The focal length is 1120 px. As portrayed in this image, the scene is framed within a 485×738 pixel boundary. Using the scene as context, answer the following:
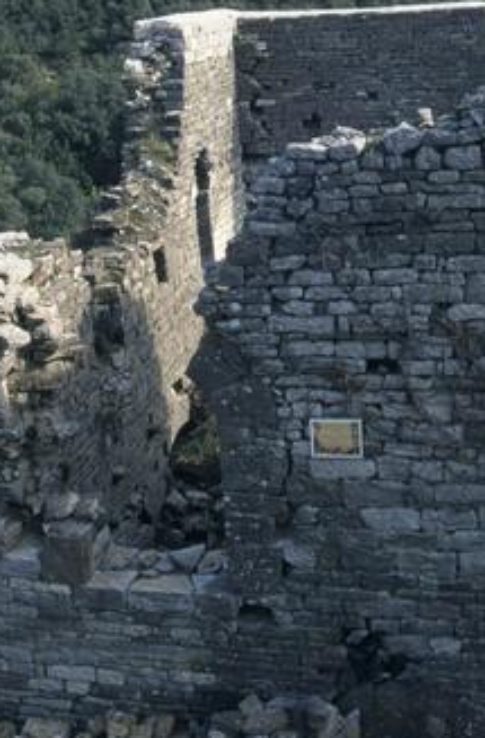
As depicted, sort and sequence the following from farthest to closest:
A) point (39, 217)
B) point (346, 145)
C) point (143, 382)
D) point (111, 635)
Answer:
point (39, 217) → point (143, 382) → point (111, 635) → point (346, 145)

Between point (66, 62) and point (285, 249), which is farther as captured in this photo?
point (66, 62)

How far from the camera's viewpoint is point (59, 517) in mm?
7386

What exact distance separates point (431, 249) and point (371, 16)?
6464mm

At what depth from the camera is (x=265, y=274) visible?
648cm

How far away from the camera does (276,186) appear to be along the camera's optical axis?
6.35 m

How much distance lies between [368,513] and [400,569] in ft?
1.34

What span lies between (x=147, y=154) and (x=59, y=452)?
3621mm

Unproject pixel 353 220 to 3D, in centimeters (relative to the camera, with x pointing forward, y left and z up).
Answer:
(625, -62, 83)

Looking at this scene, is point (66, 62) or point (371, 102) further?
point (66, 62)

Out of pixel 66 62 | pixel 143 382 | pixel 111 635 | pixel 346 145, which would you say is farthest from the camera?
pixel 66 62

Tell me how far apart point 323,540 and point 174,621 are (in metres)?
1.15

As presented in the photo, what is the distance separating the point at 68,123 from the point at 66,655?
93.5 ft

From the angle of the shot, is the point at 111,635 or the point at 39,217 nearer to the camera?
the point at 111,635

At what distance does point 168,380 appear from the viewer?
34.2 ft

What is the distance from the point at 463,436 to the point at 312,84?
22.1 feet

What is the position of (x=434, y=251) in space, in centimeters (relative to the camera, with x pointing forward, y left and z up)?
(618, -106, 65)

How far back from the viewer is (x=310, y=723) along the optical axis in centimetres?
694

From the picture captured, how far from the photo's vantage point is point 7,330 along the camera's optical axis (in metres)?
7.02

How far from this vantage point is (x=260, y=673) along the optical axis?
24.1ft

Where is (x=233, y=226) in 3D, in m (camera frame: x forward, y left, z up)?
(12.58, 0.10, 1.60)

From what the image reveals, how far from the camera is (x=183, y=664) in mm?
7420

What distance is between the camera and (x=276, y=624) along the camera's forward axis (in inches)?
283
